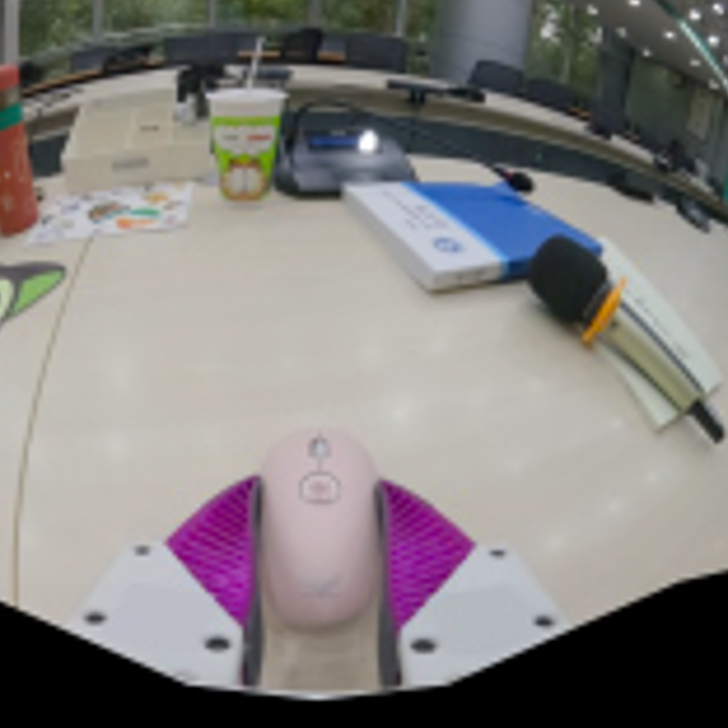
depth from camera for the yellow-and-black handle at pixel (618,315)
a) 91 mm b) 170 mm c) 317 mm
c
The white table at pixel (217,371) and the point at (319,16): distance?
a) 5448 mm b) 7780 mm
a
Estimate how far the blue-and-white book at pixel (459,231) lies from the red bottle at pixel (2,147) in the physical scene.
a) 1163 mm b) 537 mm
b
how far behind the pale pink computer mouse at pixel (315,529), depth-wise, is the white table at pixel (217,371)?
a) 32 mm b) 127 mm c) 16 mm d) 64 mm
b
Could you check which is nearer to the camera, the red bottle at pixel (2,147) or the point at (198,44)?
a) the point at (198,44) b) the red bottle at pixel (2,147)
b
